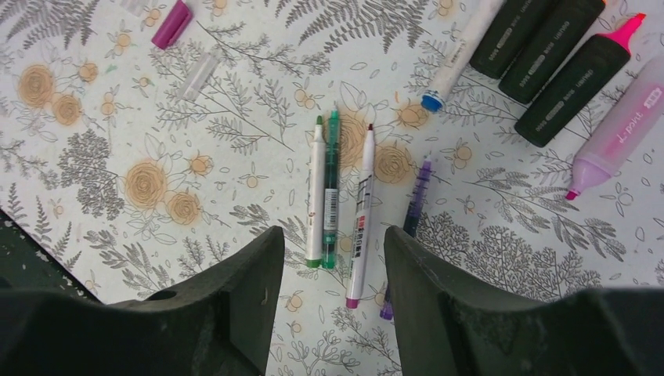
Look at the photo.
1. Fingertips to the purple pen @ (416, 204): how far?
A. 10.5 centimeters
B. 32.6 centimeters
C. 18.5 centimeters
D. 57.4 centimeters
A
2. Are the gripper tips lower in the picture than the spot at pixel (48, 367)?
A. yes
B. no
B
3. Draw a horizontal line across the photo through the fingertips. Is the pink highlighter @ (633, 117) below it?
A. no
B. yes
A
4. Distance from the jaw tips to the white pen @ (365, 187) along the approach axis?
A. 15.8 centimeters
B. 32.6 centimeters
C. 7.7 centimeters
C
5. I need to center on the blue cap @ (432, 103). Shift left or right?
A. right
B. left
A
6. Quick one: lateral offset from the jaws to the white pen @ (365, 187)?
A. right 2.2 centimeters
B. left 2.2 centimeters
A
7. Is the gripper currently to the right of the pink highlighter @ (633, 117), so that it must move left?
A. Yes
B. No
B
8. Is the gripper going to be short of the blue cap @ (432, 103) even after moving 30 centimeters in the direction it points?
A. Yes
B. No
B
